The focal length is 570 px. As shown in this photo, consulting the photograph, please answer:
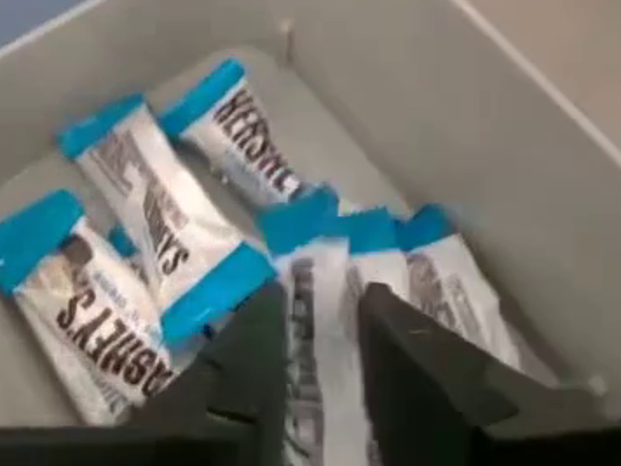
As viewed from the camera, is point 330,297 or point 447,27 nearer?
point 447,27

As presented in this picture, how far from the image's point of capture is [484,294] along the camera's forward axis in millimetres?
159

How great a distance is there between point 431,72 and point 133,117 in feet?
0.305

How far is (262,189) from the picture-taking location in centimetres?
17.3

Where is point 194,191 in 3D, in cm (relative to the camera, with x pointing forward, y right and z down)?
(15.7, -3.2, -1.2)

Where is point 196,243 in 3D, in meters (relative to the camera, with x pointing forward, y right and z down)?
(0.152, -0.031, 0.003)

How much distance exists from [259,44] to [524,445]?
165mm

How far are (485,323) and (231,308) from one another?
0.068 metres

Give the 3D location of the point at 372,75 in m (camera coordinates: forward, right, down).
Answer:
(0.161, 0.017, -0.044)

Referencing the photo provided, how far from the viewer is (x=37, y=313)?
15.7 cm

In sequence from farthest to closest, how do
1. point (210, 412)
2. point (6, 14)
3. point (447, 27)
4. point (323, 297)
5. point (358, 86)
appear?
point (6, 14), point (358, 86), point (323, 297), point (447, 27), point (210, 412)

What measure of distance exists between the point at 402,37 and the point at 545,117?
0.041 meters

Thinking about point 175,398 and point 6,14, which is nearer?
point 175,398

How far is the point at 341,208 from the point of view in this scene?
0.184 meters

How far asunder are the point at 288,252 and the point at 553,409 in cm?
9.4

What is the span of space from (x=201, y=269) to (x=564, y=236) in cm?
8.9

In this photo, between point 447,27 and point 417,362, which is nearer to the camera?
point 417,362

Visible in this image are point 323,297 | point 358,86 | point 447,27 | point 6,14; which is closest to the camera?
point 447,27

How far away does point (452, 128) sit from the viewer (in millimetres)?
145

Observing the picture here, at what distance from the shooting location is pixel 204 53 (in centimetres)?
19.3

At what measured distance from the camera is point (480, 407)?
6.6 centimetres

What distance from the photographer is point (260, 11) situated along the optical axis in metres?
0.178

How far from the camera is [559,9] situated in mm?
226
